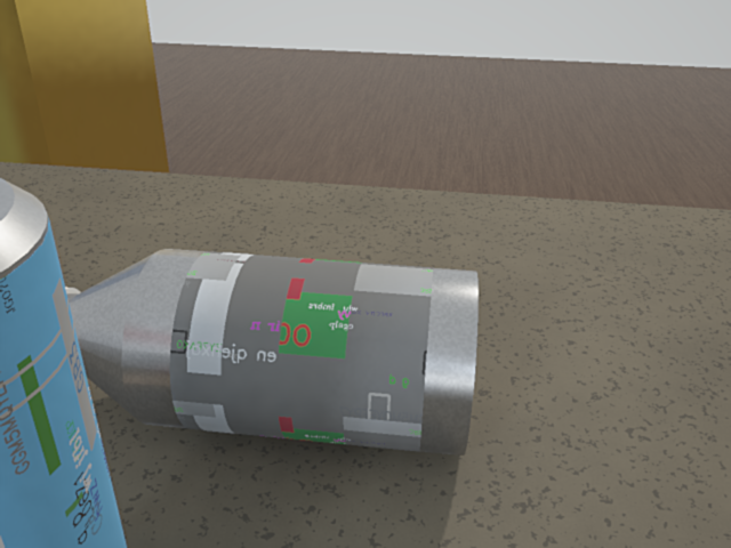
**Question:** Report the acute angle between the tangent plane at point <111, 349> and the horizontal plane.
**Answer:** About 70°

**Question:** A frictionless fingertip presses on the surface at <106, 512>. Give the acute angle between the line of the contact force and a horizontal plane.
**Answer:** About 0°

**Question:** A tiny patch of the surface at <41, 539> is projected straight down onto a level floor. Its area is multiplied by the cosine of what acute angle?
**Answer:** About 90°

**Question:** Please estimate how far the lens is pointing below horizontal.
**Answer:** About 30°

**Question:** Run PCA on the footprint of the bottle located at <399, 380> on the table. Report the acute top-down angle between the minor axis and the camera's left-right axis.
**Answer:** About 84°

